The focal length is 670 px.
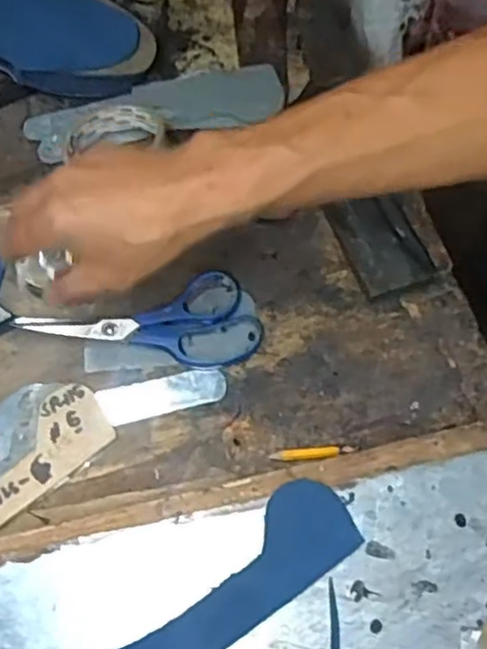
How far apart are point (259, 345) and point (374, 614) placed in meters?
0.196

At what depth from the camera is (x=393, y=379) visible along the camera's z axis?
0.485 m

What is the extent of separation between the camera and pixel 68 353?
1.604ft

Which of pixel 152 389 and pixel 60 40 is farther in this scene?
pixel 60 40

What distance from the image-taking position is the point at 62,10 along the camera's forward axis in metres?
0.599

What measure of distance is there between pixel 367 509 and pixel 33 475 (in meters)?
0.229

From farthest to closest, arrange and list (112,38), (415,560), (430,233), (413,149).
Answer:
(112,38) > (430,233) > (415,560) > (413,149)

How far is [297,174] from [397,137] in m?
0.054

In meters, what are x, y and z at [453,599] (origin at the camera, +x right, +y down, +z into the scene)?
(0.125, 0.167, 0.410)

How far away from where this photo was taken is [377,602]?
410 millimetres

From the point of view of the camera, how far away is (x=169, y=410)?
0.476 m

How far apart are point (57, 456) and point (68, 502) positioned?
3.4 centimetres

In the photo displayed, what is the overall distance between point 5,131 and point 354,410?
0.384 metres

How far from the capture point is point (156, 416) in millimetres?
474

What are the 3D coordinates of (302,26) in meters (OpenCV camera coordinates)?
(0.049, -0.262, 0.624)

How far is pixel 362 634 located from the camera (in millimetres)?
403

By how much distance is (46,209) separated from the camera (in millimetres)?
378

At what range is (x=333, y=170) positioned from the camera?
1.230ft

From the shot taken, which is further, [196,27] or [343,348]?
[196,27]

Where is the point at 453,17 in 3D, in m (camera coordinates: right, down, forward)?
(0.429, -0.636, 1.516)

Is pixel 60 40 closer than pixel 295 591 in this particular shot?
No

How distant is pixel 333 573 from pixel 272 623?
0.160 ft

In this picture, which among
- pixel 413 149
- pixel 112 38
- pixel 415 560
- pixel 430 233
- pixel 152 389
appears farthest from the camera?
pixel 112 38
